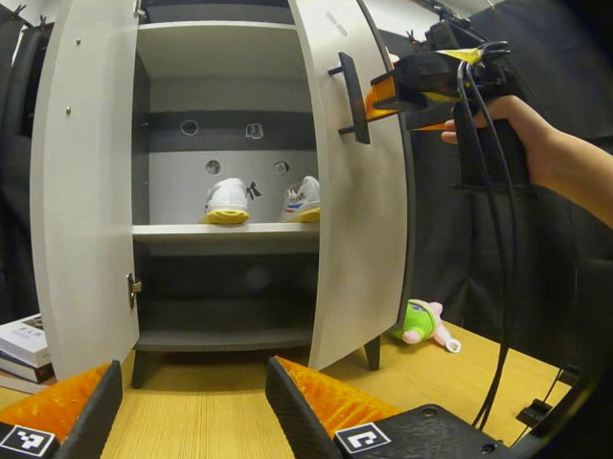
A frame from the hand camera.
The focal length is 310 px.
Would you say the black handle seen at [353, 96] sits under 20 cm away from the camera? no
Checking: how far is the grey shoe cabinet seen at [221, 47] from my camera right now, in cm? 52.3 cm
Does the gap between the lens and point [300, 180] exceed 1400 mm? no
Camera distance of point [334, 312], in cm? 37.8 cm
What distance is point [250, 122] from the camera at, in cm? 71.3 cm
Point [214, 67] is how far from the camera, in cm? 61.3 cm
